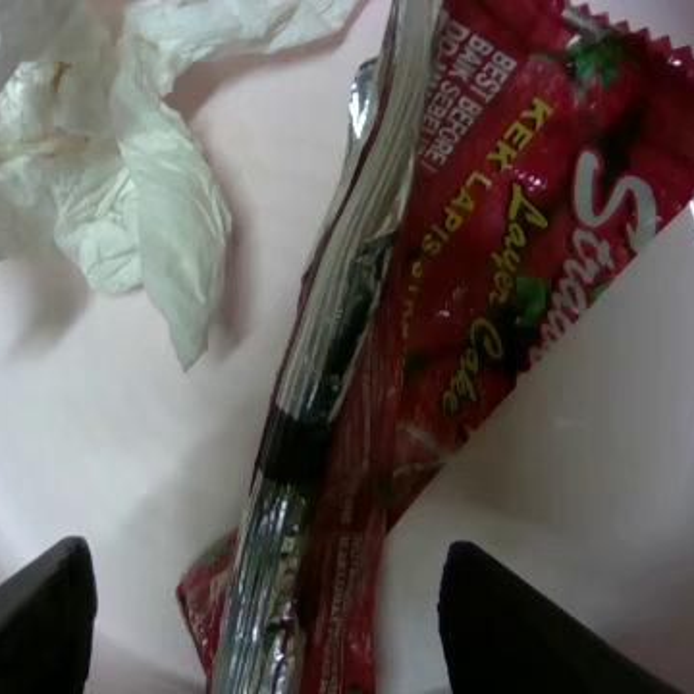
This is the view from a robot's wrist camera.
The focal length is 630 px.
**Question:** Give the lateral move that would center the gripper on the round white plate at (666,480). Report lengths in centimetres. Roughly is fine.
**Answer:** 6 centimetres right to line up with the round white plate at (666,480).

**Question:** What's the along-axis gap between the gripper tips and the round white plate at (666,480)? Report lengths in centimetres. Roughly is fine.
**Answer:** Roughly 1 centimetre.

